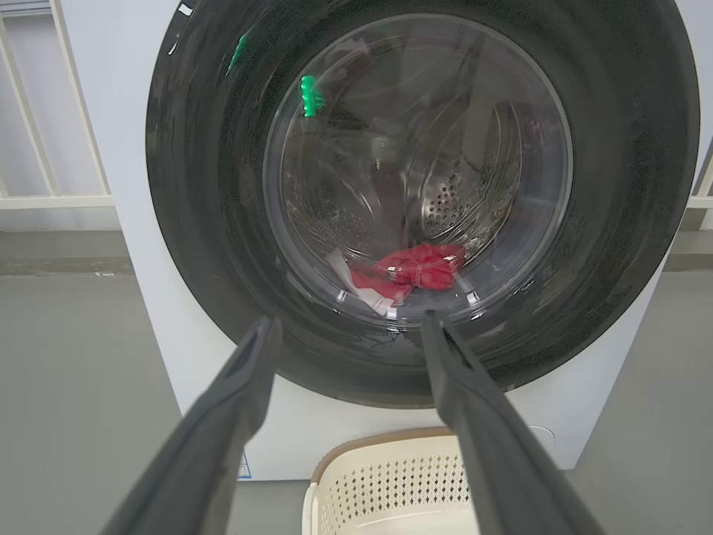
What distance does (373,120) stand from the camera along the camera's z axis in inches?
13.73

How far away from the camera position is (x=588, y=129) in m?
0.294

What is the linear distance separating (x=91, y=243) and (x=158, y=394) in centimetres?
68.9

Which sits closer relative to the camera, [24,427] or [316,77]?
[316,77]

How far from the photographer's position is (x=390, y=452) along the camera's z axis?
18.98 inches

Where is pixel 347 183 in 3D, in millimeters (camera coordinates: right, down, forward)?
(-10, -91, 396)

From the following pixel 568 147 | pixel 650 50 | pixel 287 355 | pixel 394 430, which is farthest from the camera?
pixel 394 430

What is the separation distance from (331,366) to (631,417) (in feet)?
2.052

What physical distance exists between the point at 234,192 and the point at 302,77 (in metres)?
0.115

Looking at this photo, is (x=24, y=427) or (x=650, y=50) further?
(x=24, y=427)

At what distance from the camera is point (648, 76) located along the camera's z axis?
26.0 cm

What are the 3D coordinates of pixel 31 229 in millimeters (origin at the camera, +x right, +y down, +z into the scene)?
(-1060, -122, 1167)

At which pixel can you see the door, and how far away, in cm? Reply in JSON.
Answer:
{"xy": [629, 186], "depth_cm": 30.3}

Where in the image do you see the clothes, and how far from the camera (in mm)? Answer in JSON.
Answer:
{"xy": [414, 270], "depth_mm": 450}

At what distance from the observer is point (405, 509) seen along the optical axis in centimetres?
51.3

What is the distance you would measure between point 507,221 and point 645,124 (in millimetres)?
150

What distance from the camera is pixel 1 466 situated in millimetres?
571

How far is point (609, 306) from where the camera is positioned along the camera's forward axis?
0.349 m

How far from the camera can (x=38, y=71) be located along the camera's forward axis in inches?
34.20
